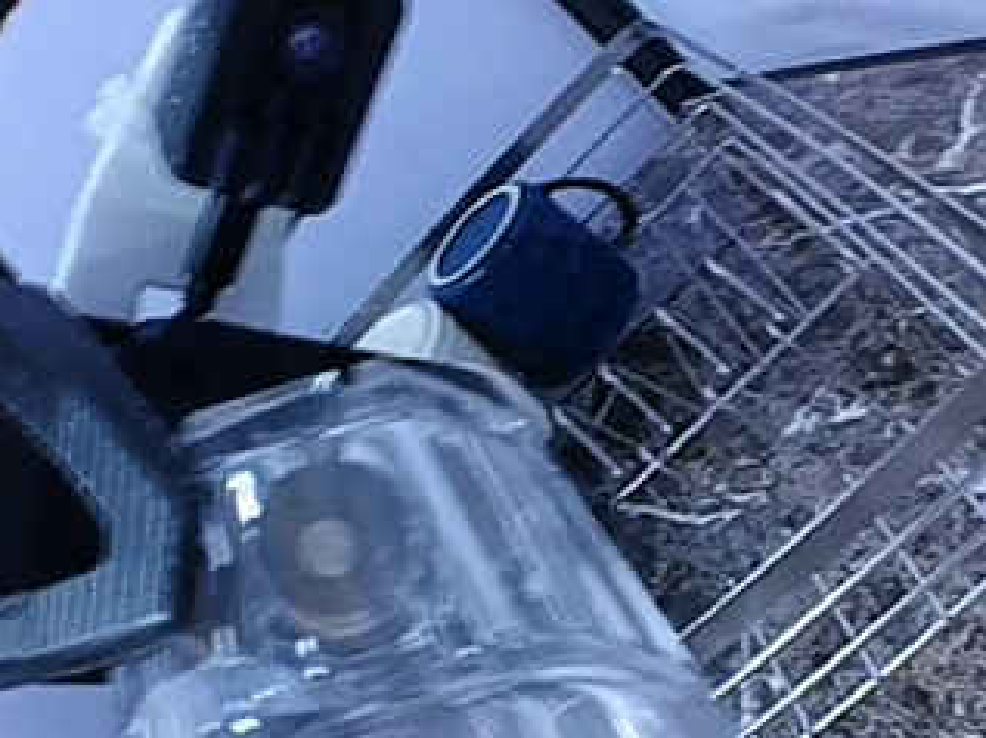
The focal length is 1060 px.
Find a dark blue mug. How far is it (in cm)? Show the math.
Location: (544, 289)
Edge pixels: (481, 197), (619, 335)
Size in the image = sqrt((619 - 481)^2 + (335 - 197)^2) = 195 px
Real size: about 10.9 cm
Depth = focal length * real size / size in the image = 1060 * 10.9 / 195 = 59.3 cm
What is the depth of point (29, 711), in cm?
66.6
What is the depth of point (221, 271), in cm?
20.9
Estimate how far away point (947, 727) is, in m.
0.316
